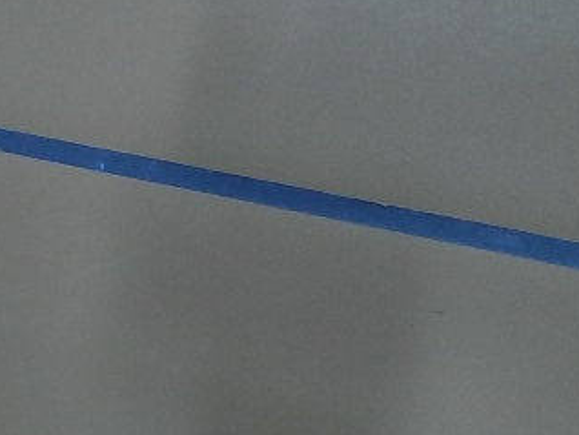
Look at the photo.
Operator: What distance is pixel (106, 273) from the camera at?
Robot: Around 35.2 cm.
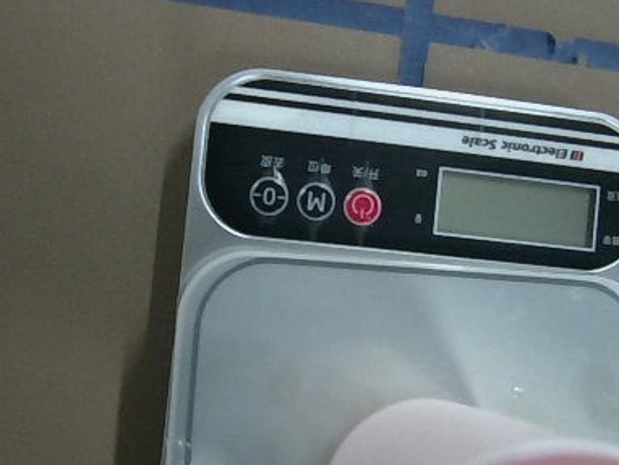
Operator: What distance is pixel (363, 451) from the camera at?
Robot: Around 20.8 cm.
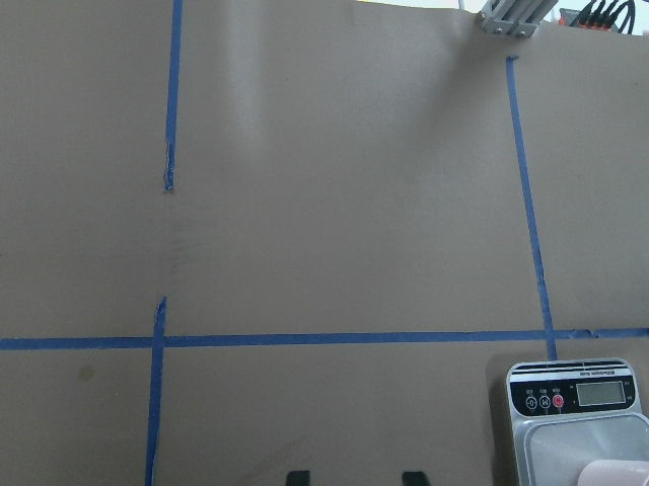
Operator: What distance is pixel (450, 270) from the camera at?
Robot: Around 50.3 cm.
